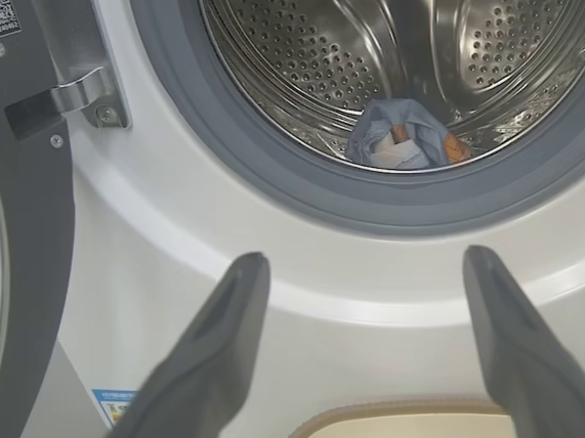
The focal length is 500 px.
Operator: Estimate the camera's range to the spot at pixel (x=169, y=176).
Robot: about 376 mm
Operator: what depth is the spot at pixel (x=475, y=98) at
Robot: about 650 mm
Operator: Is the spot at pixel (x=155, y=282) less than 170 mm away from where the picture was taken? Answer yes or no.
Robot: no
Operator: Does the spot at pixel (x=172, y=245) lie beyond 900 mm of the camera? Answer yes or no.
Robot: no
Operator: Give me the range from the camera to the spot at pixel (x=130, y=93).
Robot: about 345 mm
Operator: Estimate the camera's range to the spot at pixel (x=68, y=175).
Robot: about 330 mm
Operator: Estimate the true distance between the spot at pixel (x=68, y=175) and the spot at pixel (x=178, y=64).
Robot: about 95 mm
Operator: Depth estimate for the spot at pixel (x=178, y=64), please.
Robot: about 328 mm
